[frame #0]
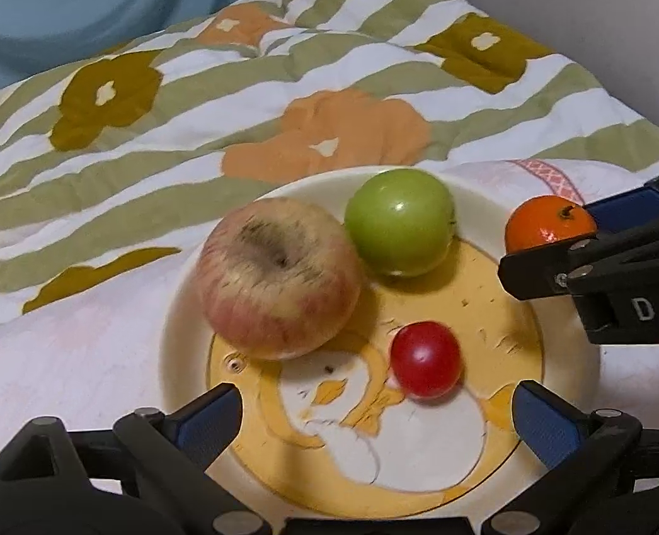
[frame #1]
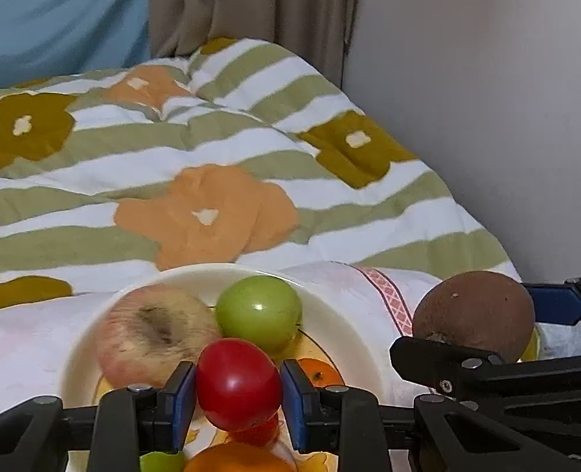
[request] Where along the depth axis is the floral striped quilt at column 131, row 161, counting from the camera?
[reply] 717 millimetres
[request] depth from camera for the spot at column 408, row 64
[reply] 1103 millimetres
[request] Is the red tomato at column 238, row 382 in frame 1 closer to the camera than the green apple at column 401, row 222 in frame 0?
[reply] Yes
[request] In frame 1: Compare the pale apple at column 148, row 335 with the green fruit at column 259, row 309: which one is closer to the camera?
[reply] The pale apple
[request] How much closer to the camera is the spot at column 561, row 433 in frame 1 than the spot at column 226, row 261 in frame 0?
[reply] 107 millimetres
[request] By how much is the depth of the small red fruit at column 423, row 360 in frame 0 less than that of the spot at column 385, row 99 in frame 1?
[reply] 1046 millimetres
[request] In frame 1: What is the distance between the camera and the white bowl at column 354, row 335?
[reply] 277 millimetres
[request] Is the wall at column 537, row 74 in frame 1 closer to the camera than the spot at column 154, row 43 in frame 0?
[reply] Yes
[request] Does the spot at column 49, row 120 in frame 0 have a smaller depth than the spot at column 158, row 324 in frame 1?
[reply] No
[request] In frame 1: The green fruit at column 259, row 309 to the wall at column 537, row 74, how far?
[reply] 806 millimetres
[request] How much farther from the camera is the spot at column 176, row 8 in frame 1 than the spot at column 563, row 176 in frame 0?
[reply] 789 millimetres
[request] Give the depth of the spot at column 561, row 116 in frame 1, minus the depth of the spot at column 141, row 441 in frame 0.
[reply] 620 millimetres
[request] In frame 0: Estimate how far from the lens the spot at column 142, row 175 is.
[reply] 642 millimetres
